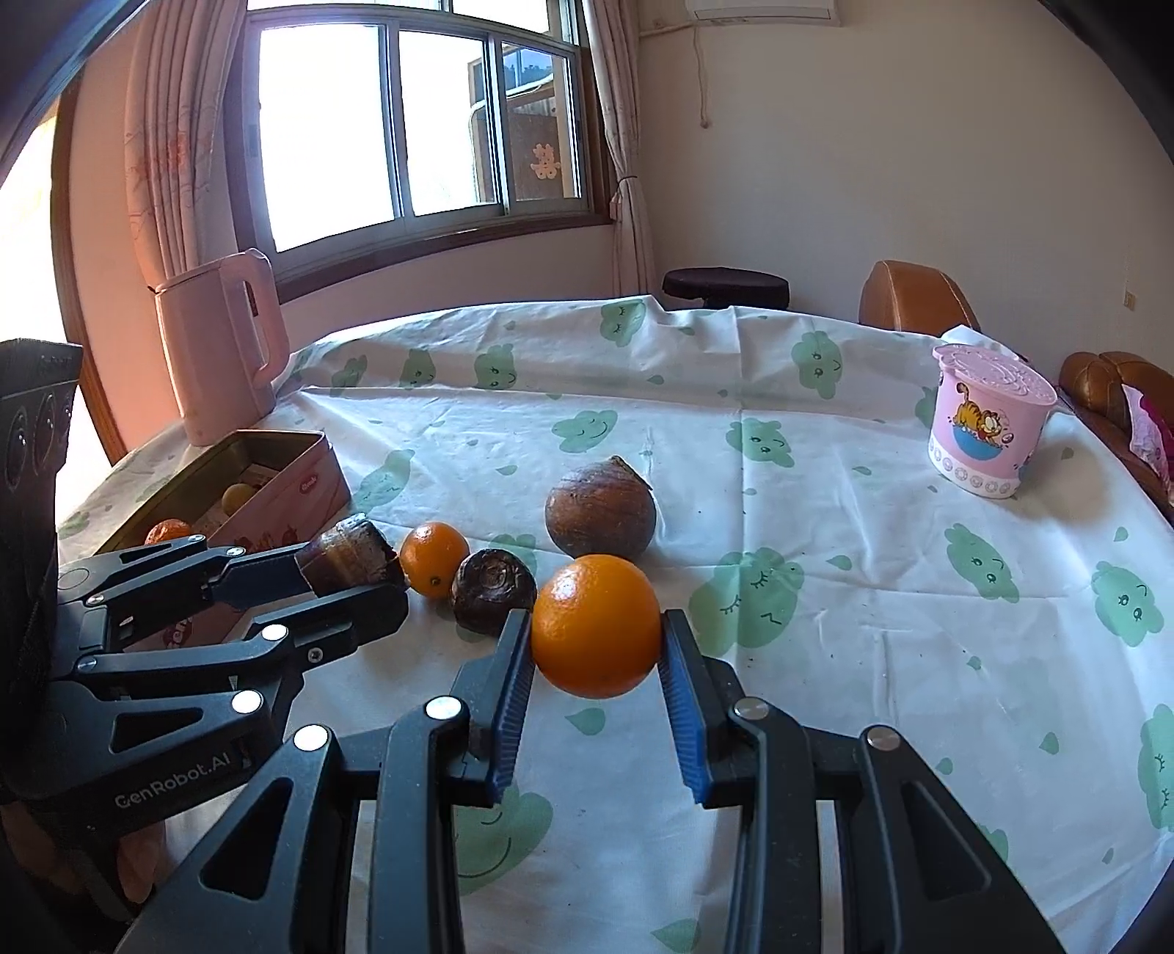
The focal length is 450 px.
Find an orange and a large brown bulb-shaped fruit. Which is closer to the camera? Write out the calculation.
Orange: at (596, 614), depth ~ 10.4 cm
Large brown bulb-shaped fruit: at (601, 508), depth ~ 18.6 cm
Compare the depths: 10.4 < 18.6
Answer: orange
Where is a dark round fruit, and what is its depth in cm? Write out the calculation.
Pixel: (491, 584)
Opposite edges: (454, 618), (523, 563)
Size in the image = sqrt((523 - 454)**2 + (618 - 563)**2) = 88 px
Physical size ~ 3.7 cm
Distance = focal length * physical size / size in the image = 450 * 3.7 / 88 = 18.9 cm
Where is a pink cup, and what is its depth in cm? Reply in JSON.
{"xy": [972, 425], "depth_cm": 21.2}
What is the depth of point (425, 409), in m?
0.373
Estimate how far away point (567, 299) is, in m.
1.954
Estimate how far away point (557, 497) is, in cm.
19.7
